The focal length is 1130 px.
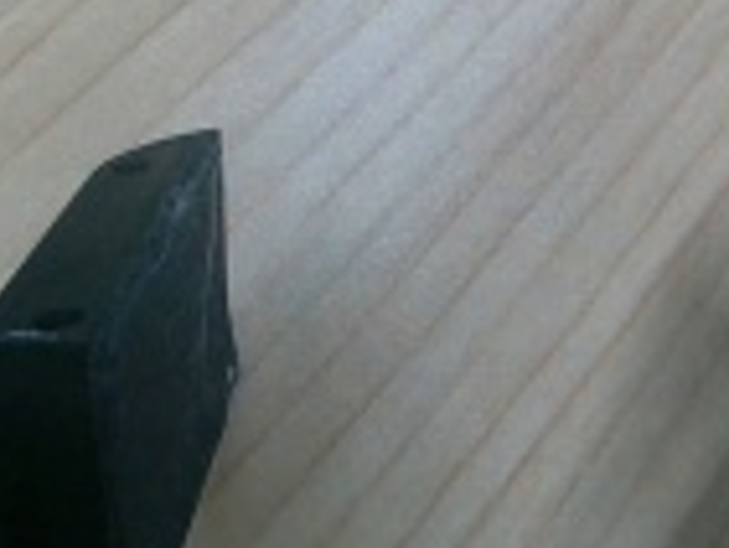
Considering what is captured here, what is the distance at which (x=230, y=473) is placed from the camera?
0.341 ft

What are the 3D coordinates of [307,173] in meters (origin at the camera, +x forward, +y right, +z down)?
(0.117, -0.006, -0.011)

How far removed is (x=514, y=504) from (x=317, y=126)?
1.74 inches

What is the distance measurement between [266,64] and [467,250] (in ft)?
0.103

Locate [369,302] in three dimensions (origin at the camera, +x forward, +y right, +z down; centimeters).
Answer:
(11.1, 0.1, 0.3)

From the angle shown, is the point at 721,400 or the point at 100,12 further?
the point at 100,12

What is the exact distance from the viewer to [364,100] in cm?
12.1

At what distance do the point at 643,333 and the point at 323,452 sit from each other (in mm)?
33

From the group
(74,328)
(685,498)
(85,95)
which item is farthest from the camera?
(85,95)

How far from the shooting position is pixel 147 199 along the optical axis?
3.22 inches

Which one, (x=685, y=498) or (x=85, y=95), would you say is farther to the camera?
(x=85, y=95)

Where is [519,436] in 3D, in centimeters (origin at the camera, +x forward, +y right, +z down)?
(10.5, 1.4, 1.5)

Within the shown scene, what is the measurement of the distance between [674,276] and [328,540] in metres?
0.042

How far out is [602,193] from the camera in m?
0.115

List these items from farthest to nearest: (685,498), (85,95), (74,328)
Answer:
(85,95) → (685,498) → (74,328)

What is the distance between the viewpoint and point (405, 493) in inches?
4.05

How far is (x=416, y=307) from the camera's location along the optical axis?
0.362 feet

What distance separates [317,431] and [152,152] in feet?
0.104

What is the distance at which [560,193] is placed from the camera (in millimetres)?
115

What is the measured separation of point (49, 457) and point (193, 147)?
0.030 m

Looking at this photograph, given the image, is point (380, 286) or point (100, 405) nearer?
point (100, 405)

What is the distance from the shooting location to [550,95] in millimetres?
120

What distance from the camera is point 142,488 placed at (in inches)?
2.92
